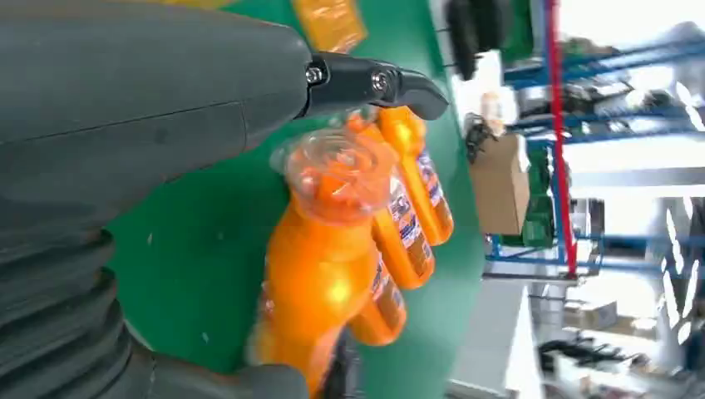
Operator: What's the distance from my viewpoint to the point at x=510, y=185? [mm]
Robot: 915mm.
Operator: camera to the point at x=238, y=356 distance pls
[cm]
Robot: 35.5cm.
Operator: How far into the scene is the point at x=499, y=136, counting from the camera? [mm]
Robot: 1028mm.
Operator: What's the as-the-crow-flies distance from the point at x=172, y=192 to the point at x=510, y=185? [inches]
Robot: 32.5in.
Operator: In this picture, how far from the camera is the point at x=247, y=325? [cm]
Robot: 36.5cm.
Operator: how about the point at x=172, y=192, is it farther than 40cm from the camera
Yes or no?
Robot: No.
